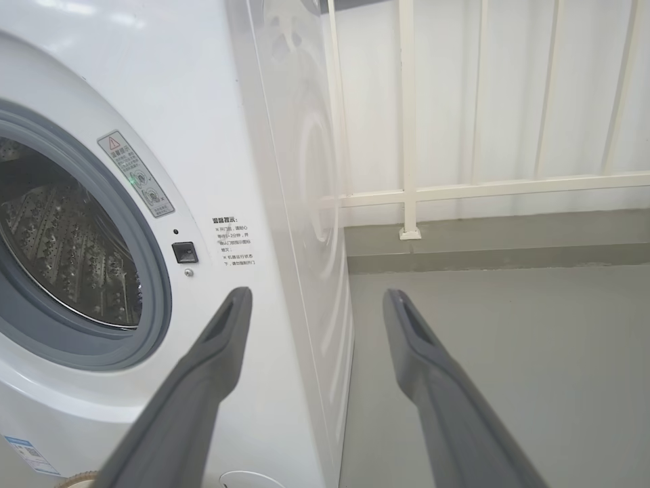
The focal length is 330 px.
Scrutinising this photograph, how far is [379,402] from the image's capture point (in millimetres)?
676

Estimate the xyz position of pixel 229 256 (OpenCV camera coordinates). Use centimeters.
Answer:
(-8.6, 1.1, 29.3)

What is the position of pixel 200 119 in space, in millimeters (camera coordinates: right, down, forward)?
(-93, -92, 249)

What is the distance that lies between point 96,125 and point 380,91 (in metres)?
0.998

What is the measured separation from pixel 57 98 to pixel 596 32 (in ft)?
4.191

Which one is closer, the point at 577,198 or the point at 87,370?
the point at 87,370

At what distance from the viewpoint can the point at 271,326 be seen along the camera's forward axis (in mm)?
319

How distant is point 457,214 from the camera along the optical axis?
1.335m

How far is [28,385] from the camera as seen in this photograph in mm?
449

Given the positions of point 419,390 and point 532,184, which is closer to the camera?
point 419,390

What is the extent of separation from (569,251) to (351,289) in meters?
0.669

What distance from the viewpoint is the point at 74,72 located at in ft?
0.833

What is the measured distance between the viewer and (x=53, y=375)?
44.2 cm

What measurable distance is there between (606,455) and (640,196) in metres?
1.066

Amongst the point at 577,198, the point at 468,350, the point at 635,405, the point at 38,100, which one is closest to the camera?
the point at 38,100

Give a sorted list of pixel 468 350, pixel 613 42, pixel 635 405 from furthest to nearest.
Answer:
1. pixel 613 42
2. pixel 468 350
3. pixel 635 405

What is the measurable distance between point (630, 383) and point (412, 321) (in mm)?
828

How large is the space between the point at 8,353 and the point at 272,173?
1.628ft

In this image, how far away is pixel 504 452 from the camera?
5.8 cm

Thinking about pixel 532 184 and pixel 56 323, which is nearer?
pixel 56 323

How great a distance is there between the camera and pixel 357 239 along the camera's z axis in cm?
127.8

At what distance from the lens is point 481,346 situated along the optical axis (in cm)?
78.8

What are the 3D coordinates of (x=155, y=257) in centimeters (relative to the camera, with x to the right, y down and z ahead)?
(-17.5, 1.3, 33.2)
